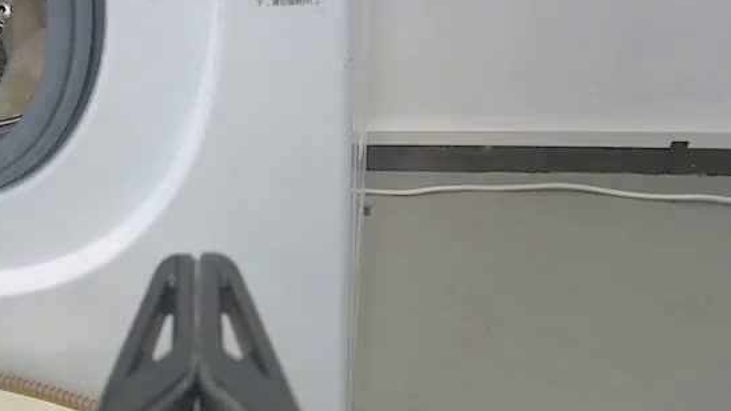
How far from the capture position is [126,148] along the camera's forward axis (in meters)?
0.38

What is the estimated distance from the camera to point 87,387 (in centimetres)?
49.2

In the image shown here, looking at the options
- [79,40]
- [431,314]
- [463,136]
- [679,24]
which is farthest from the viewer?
[463,136]

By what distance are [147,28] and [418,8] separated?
1.871 feet

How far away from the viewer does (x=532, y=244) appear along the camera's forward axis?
2.908ft

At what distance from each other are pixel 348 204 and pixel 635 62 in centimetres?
63.1

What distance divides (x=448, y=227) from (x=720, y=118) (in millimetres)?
346

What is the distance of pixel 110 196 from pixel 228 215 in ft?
0.28

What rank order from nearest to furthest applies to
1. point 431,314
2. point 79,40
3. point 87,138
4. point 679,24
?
point 79,40 < point 87,138 < point 431,314 < point 679,24

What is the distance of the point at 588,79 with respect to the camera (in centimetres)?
91.2

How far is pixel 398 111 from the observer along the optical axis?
94.6cm

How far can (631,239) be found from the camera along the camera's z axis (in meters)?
0.90

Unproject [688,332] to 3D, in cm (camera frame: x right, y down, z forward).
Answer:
(32.2, 13.2, 77.3)

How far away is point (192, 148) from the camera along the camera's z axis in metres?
0.36

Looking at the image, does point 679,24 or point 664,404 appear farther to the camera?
point 679,24

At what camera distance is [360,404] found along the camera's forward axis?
0.68 m

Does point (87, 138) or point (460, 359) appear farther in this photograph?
point (460, 359)

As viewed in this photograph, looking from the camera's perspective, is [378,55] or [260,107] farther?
[378,55]

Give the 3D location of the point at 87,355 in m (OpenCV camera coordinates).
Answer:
(-0.212, 0.116, 0.471)

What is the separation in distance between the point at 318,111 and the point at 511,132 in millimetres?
647

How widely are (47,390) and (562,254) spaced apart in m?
0.62

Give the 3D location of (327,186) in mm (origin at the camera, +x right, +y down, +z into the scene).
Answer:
(-22, -11, 371)

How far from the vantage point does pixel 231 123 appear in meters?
0.35
